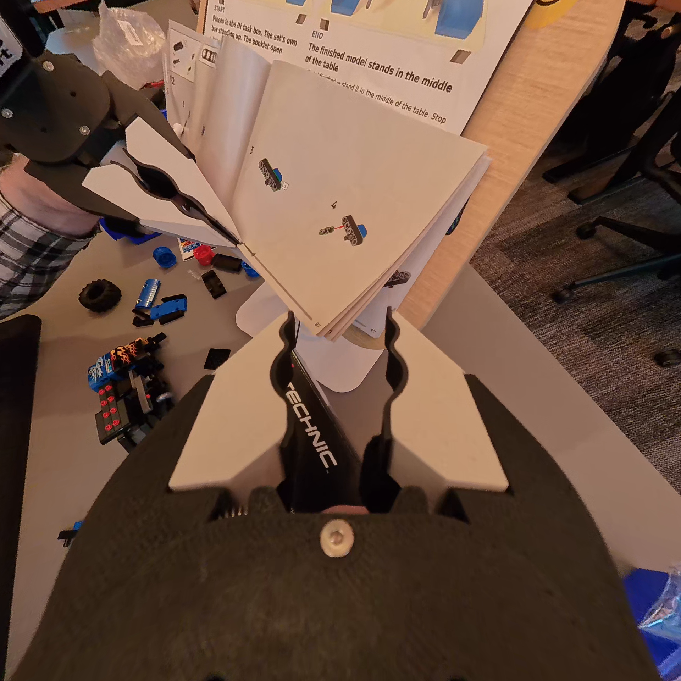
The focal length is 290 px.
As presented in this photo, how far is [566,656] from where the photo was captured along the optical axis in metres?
0.038

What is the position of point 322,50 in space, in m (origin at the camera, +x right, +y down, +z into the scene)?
(-0.012, -0.200, 0.198)

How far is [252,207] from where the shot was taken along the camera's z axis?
224mm

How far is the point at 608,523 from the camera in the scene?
0.278 meters

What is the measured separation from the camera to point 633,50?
4.176 ft

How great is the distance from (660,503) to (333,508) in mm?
351

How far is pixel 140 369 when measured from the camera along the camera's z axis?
14.77 inches

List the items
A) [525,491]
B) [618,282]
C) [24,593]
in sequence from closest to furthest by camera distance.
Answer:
[525,491], [24,593], [618,282]

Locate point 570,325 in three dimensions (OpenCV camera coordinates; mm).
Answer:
(905, -61, 1122)

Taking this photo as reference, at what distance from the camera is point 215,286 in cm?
47.8

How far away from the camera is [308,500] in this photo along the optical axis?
0.149 metres

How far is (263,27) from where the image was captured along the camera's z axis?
0.225 metres

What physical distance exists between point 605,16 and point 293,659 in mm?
235

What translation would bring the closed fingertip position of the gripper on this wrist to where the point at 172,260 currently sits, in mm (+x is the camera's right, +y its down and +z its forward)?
(-303, -129, 362)

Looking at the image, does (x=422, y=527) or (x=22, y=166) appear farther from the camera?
(x=22, y=166)

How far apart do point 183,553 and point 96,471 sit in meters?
0.449

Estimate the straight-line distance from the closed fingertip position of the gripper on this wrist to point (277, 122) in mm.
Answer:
161

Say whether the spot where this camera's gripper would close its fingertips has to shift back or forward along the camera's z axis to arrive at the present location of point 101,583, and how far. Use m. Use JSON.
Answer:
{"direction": "back", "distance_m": 0.105}

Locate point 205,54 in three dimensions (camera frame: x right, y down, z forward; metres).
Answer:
(-0.121, -0.256, 0.256)

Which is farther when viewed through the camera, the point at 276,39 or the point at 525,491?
the point at 276,39

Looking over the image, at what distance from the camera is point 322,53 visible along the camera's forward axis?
19.8 centimetres

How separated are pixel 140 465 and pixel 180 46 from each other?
392 mm

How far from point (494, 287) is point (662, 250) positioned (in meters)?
0.567

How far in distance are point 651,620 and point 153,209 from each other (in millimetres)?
406

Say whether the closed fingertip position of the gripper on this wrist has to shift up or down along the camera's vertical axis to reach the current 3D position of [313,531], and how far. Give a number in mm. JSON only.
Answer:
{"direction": "down", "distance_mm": 48}

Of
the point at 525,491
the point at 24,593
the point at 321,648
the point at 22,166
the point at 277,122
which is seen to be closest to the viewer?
the point at 321,648

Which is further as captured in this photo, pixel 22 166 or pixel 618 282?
pixel 618 282
